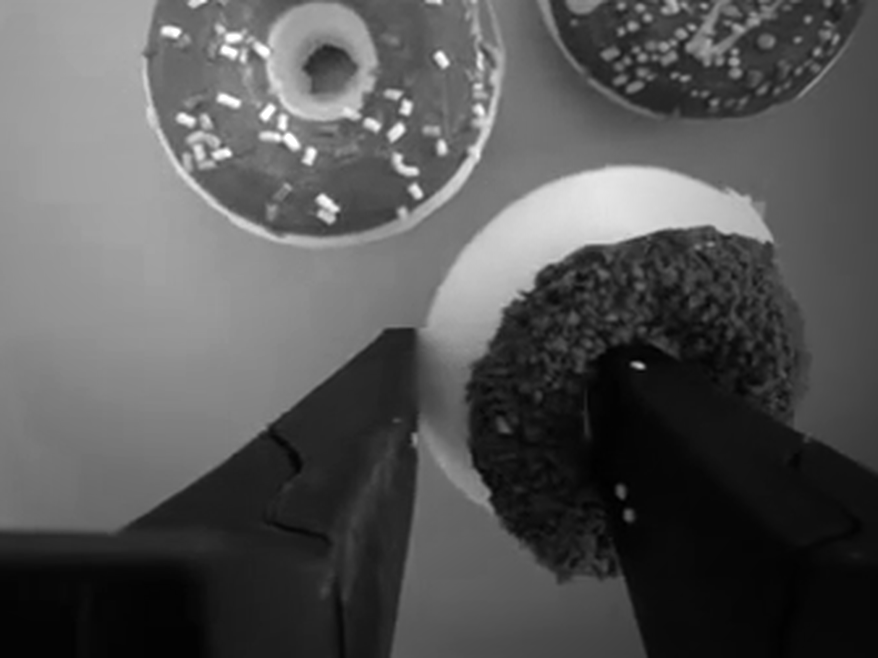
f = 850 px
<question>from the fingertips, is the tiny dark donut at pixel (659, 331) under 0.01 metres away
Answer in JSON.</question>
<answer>{"result": false}</answer>
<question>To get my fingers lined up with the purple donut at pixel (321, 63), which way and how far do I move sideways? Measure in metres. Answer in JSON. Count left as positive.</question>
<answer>{"left_m": 0.022}</answer>
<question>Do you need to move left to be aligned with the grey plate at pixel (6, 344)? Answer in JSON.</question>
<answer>{"result": true}</answer>
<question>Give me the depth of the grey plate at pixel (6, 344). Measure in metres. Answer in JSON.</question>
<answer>{"result_m": 0.124}</answer>
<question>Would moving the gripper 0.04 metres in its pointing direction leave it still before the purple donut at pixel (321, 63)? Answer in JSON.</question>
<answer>{"result": false}</answer>
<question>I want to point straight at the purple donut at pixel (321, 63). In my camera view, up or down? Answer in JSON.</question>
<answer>{"result": "up"}</answer>
